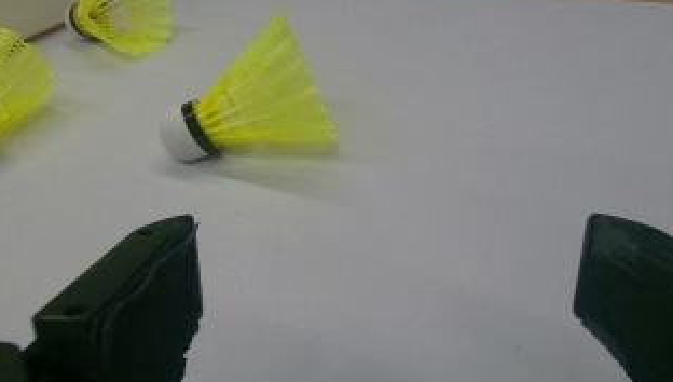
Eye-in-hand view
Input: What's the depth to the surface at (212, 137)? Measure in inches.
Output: 8.7
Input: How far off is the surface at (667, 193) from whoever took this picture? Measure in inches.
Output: 7.6
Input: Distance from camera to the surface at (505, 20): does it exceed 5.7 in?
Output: yes
